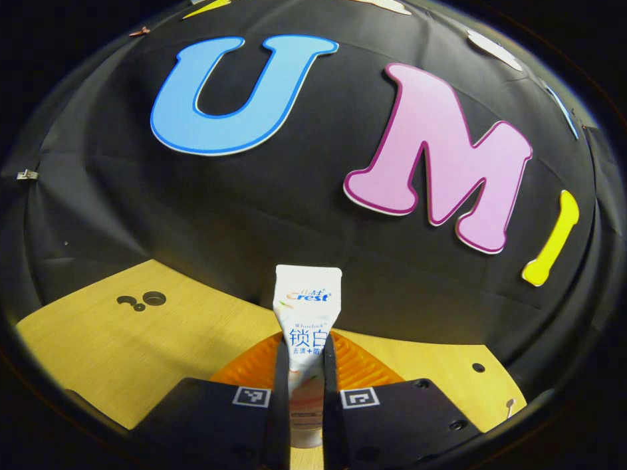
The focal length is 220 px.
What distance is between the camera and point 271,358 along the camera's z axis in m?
0.097

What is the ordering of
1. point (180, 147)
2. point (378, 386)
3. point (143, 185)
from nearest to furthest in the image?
1. point (378, 386)
2. point (180, 147)
3. point (143, 185)

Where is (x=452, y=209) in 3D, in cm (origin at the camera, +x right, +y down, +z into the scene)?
(22.7, -4.9, 29.3)

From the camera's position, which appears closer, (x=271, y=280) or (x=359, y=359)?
(x=359, y=359)

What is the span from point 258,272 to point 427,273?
0.318m

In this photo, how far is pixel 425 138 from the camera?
10.30 inches

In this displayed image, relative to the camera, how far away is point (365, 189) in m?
0.304

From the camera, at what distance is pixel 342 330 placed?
0.431 metres

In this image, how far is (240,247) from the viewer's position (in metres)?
0.374

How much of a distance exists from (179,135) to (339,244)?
36.1 cm

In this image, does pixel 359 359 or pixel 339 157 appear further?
pixel 339 157

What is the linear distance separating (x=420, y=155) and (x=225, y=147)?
1.000ft

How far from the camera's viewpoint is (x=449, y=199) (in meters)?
0.289

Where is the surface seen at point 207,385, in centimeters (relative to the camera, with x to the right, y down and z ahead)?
(-4.3, 6.9, 5.7)

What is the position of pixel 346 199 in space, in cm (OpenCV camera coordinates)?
(4.9, -6.1, 31.6)

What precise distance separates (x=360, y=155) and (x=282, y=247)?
0.212 metres

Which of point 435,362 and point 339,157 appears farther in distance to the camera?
point 435,362

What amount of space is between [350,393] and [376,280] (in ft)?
1.042

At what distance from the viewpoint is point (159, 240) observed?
0.398 metres

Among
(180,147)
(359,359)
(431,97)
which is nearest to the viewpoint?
(359,359)

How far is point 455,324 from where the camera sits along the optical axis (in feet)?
1.254

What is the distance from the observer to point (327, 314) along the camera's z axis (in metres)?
0.127

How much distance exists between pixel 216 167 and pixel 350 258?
0.287 meters
